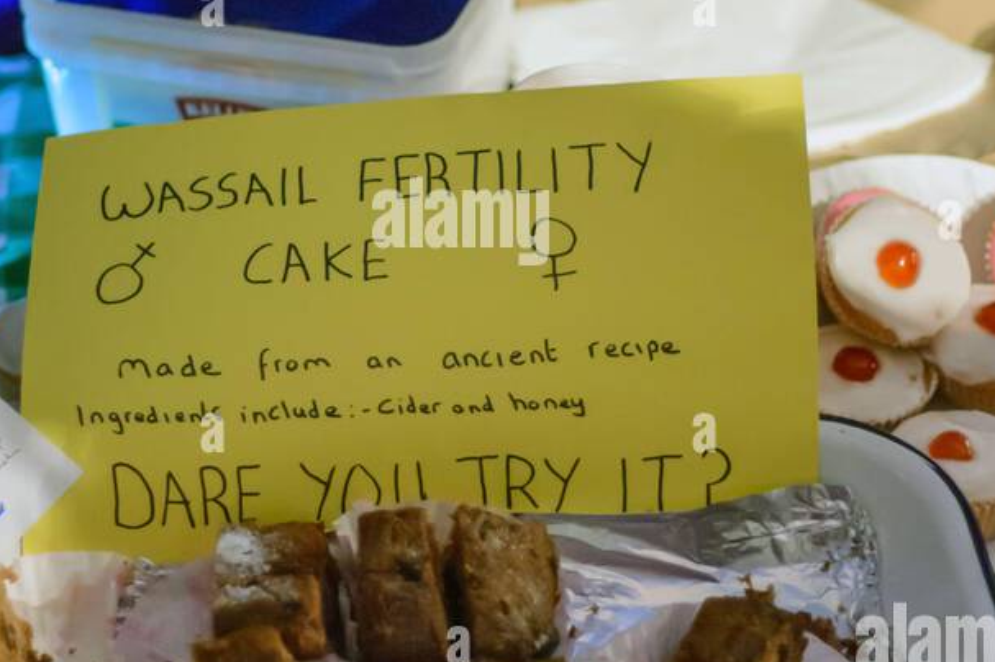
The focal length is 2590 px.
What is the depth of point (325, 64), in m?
0.984
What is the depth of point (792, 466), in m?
0.906
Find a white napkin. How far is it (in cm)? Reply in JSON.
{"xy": [761, 40], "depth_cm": 119.9}
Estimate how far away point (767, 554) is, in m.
0.901
